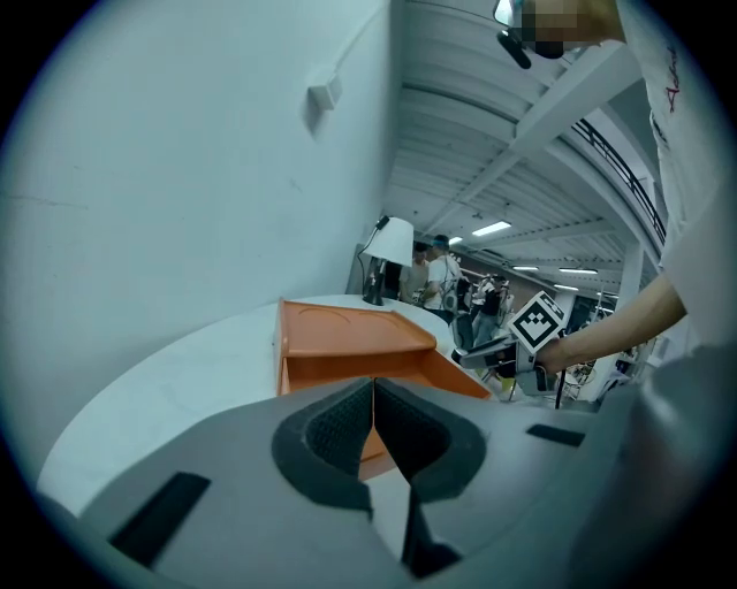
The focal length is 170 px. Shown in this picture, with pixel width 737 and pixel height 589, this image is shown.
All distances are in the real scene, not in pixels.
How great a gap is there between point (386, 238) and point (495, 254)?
14.305ft

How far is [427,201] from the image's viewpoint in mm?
3409

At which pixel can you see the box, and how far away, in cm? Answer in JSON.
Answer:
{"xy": [346, 341], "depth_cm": 22.2}

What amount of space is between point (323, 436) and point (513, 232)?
189.56 inches

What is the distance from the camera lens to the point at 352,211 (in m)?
0.943

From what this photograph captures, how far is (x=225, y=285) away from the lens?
0.879ft

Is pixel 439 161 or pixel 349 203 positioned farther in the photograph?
pixel 439 161

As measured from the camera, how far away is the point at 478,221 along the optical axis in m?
3.267

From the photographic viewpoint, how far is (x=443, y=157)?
1934 millimetres

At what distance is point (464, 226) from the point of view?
3.728 metres

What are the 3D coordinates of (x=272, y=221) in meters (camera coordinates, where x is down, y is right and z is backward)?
(-0.165, -0.226, -0.350)

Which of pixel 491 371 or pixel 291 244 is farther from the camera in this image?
pixel 291 244

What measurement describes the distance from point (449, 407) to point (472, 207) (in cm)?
393.7

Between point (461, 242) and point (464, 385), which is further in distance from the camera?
point (461, 242)

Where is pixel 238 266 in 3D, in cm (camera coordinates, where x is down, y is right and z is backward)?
(-5.3, -26.0, -29.2)

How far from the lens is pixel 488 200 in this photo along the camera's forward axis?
8.403 ft

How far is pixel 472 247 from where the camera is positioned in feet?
12.169

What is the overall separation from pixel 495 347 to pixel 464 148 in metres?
2.515
